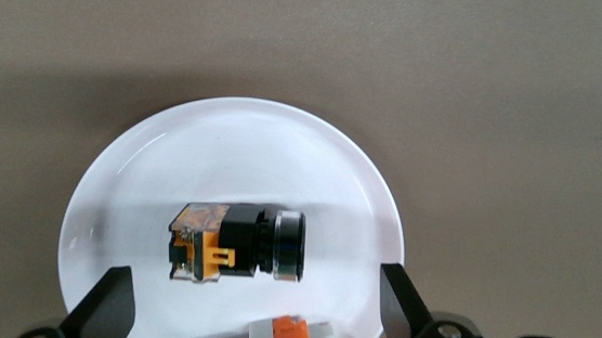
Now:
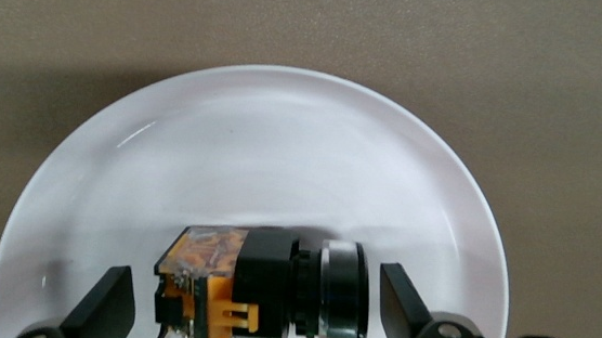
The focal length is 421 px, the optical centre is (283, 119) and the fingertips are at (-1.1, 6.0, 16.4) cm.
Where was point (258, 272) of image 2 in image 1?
[235, 229]
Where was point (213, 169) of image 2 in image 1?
[207, 163]
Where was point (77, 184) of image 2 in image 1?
[114, 174]
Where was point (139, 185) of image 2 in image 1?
[156, 174]
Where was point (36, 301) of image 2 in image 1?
[87, 253]
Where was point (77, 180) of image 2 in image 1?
[114, 171]
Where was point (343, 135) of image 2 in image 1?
[295, 142]
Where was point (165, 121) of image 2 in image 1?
[172, 132]
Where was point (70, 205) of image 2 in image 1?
[110, 188]
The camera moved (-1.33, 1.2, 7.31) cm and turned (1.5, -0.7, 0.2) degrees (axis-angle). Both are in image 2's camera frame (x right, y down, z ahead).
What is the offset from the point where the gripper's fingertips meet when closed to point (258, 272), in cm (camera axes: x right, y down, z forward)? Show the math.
In image 1: (235, 229)
Lens distortion: small
Corrected for the turn = (235, 229) rotated by (-1.5, 0.7, -0.2) degrees = (240, 241)
Shift in y = 241 - 272 = -31 px
Pixels from centre = 241 - 119 = 122 px
Depth = (focal length × move down - pixels from centre × move ahead) / shift = (421 × 1.2 - 122 × 7.31) / (-31) = (505.2 - 891.82) / (-31) = -386.62 / (-31) = 12.5 cm
Right of the camera = (x - centre x) × depth / focal length = (258 - 283) × 12.5 / 421 = -0.7 cm
Down from the camera = (y - centre y) × depth / focal length = (272 - 119) × 12.5 / 421 = 4.5 cm
From the fingertips = (right, down, depth) - fingertips = (-0.7, 4.5, 12.5) - (-1.1, 6.0, 16.4) = (0.4, -1.5, -3.9) cm
Between the fingers? no
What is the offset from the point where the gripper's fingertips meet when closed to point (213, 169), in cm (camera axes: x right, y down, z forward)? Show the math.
In image 1: (207, 163)
Lens distortion: small
Corrected for the turn = (207, 163) rotated by (-1.5, 0.7, -0.2) degrees = (212, 174)
Shift in y = 174 - 169 = 5 px, too small to triangulate
Depth ≈ 15.5 cm
Right of the camera = (x - centre x) × depth / focal length = (213 - 283) × 15.5 / 421 = -2.6 cm
Down from the camera = (y - centre y) × depth / focal length = (169 - 119) × 15.5 / 421 = 1.8 cm
From the fingertips = (right, down, depth) - fingertips = (-2.6, 1.8, 15.5) - (-1.1, 6.0, 16.4) = (-1.5, -4.2, -0.9) cm
Between the fingers? no
